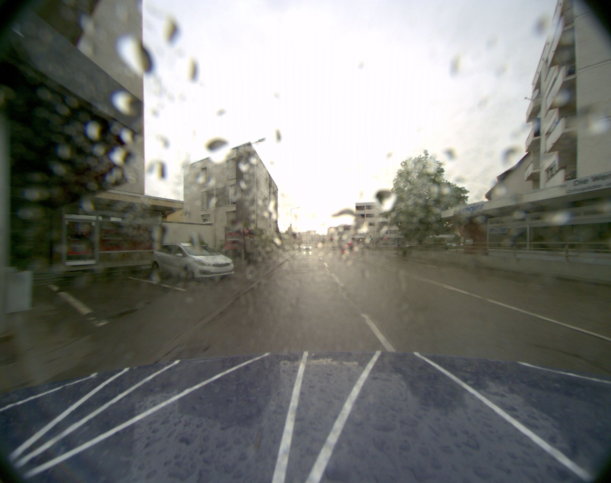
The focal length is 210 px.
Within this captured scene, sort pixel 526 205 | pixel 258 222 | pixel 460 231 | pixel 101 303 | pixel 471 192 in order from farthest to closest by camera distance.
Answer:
pixel 460 231, pixel 471 192, pixel 258 222, pixel 526 205, pixel 101 303

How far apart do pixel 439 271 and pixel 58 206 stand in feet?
52.5

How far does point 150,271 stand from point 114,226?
4.08 m

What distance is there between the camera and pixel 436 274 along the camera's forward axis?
1076 centimetres

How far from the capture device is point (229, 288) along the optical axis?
7.68 m

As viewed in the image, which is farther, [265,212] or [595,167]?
[265,212]

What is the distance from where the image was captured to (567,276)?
30.9 ft

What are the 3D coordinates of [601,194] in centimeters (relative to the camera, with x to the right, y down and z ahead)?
(1227, -203, 891)

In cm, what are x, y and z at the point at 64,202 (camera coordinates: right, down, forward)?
(-623, -107, 553)

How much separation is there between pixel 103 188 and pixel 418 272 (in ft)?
40.5

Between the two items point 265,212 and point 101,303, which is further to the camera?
point 265,212

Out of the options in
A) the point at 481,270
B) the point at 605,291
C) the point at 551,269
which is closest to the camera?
the point at 605,291

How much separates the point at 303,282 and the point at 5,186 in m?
9.13

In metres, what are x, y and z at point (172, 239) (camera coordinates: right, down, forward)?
(-13.49, -0.44, 21.58)

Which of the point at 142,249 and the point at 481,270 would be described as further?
the point at 481,270

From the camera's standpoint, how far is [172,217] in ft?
135

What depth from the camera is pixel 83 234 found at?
10.3m

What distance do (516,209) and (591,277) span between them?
553 centimetres

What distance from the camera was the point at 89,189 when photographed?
4.36 meters

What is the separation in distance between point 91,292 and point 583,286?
58.7 feet

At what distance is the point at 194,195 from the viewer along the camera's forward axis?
27.6 metres

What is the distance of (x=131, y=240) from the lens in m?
11.9

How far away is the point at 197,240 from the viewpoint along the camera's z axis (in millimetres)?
19639
